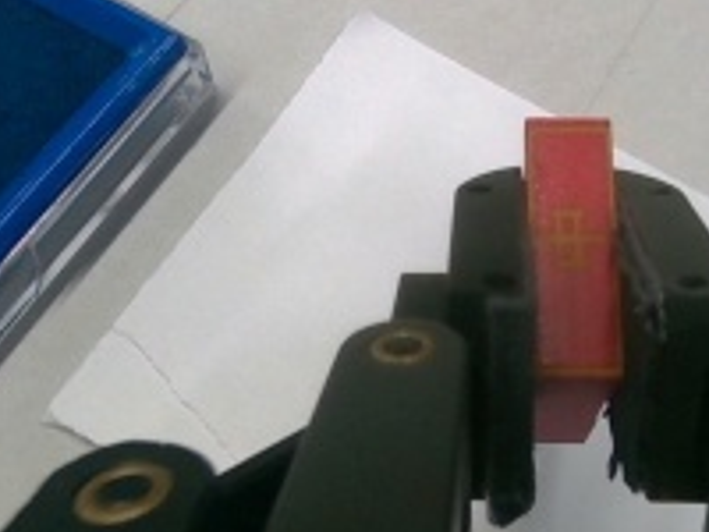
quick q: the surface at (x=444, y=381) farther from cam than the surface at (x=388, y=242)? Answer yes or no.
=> no
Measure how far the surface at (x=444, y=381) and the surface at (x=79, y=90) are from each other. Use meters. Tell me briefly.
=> About 0.116 metres.
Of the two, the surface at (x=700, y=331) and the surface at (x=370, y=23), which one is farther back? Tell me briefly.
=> I think the surface at (x=370, y=23).
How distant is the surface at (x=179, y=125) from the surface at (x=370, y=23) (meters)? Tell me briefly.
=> roughly 0.049 metres
